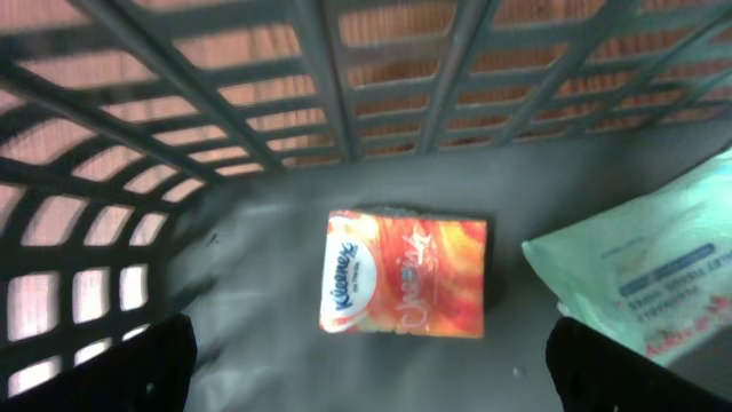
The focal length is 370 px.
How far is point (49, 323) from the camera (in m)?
0.129
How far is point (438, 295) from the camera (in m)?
0.163
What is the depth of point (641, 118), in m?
0.174
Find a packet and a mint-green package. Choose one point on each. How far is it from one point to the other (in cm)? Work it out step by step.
Packet: pixel (403, 268), depth ~ 16.4 cm
Mint-green package: pixel (634, 267), depth ~ 17.2 cm
Difference across the image ~ 10.9 cm
Depth difference = 17.2 - 16.4 = 0.8 cm
Distance = sqrt(difference across the image**2 + depth difference**2) = sqrt(10.9**2 + 0.8**2) = 10.9 cm
